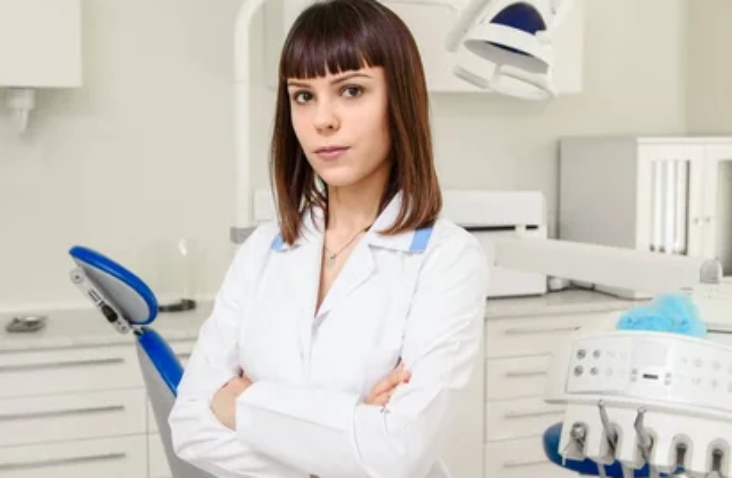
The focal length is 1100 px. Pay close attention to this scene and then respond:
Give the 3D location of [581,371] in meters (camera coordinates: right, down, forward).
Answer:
(0.35, 0.22, 1.78)

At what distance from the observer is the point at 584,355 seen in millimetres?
1786

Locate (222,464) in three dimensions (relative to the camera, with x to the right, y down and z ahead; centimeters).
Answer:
(-21, 33, 161)

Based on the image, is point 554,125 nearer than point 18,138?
No

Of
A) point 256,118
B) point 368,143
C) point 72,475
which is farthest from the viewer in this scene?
point 256,118

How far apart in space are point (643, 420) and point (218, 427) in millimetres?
650

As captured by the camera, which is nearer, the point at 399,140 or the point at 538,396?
the point at 399,140

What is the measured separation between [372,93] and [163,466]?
93.9 inches

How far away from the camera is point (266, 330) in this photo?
1.63 meters

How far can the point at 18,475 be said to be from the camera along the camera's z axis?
11.4 ft

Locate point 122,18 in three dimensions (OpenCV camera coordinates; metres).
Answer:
(-0.89, -0.80, 4.06)

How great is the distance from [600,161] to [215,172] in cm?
154

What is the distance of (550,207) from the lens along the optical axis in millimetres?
4734

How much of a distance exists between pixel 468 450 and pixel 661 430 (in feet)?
7.75

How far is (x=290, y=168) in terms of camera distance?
1692 millimetres

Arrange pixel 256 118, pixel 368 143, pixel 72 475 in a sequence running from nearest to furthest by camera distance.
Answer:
pixel 368 143
pixel 72 475
pixel 256 118

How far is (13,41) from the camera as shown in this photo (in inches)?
142

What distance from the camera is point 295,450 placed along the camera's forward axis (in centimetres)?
149

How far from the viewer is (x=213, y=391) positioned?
168 cm

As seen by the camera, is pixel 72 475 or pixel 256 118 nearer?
pixel 72 475

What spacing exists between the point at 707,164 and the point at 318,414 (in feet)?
10.6

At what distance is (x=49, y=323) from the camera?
3.75 metres

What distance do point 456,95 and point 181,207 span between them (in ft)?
3.99
